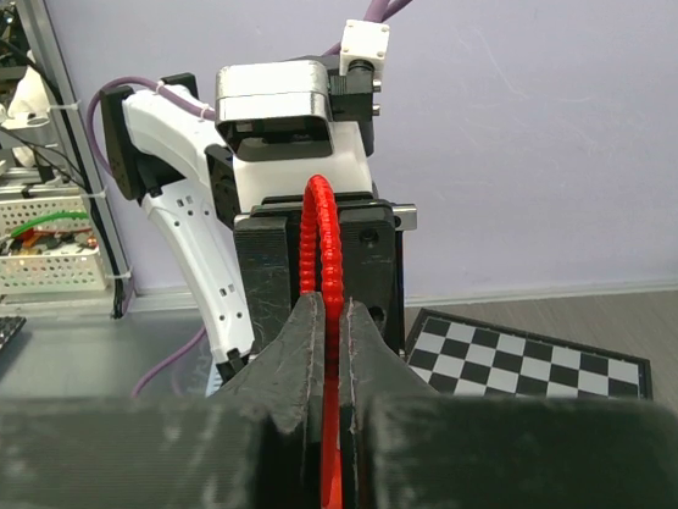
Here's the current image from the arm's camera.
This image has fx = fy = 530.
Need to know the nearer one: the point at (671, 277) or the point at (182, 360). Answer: the point at (182, 360)
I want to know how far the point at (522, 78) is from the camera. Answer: 73.0 cm
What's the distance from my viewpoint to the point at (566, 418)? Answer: 3.3 cm
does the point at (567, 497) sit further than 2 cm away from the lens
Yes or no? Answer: yes
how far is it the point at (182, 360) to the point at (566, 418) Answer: 77.7 cm
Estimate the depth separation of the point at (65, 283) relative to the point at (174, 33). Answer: 22.3 cm
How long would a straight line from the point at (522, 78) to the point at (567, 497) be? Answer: 78.6 cm
